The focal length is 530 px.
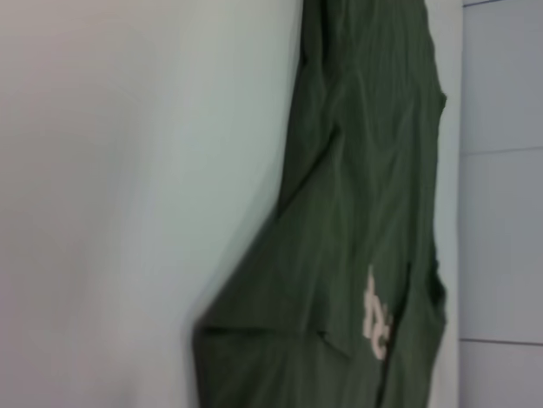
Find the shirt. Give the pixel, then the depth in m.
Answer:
(343, 257), 0.353 m

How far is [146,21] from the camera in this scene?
18.6 centimetres

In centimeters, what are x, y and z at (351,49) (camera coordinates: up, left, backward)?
(9.8, -5.1, -33.9)

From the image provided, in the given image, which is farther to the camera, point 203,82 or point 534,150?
point 534,150

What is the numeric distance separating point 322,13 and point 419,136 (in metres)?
0.344

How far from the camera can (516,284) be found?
947 mm

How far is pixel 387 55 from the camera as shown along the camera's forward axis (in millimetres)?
522

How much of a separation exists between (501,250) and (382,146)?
2.020 ft

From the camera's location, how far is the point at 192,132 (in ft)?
0.687

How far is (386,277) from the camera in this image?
47.6cm

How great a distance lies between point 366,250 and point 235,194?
7.71 inches

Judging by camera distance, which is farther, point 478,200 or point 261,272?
point 478,200

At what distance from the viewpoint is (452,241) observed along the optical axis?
0.930 metres

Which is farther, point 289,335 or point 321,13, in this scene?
point 321,13

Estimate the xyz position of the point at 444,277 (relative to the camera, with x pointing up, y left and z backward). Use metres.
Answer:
(-0.113, -0.264, -0.814)

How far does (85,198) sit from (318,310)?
0.536 feet

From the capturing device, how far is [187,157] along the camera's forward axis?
0.671 ft

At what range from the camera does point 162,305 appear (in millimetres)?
186
